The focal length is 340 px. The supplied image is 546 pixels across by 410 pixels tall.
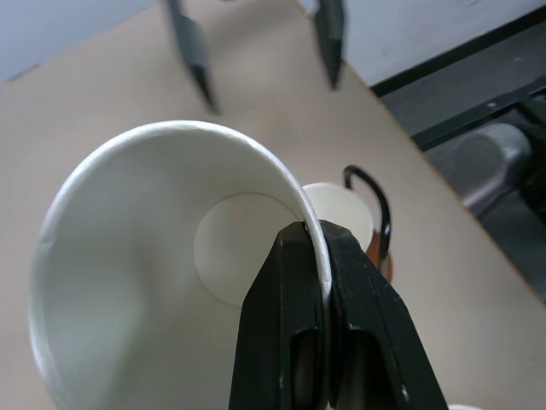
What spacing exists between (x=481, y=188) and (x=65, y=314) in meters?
0.481

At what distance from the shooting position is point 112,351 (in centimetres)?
8.8

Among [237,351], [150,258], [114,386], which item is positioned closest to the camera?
[237,351]

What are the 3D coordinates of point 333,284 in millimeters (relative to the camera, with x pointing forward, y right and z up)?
(66, 12, -15)

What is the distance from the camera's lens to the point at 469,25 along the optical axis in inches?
38.36

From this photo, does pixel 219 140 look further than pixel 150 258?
No

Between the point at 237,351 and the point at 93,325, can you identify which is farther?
the point at 93,325

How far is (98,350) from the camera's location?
3.34 inches

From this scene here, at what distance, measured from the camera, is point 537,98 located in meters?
0.942

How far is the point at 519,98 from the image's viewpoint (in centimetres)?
95.0

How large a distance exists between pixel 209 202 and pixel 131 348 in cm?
5.8

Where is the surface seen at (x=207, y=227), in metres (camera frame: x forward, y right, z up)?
(0.138, -0.027, -0.009)

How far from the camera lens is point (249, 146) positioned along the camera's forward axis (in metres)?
0.069

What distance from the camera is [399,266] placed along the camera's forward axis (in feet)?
1.005

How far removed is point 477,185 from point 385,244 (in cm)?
30.2

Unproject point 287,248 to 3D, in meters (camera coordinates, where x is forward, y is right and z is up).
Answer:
(0.071, 0.003, -0.009)

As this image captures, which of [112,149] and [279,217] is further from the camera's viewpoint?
[279,217]

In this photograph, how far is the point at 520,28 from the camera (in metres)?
1.022

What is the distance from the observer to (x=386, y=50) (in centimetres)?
97.7

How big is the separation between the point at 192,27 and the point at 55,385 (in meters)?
0.172

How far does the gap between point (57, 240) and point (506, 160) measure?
47.4 cm

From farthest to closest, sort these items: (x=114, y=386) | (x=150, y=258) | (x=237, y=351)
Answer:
(x=150, y=258), (x=114, y=386), (x=237, y=351)
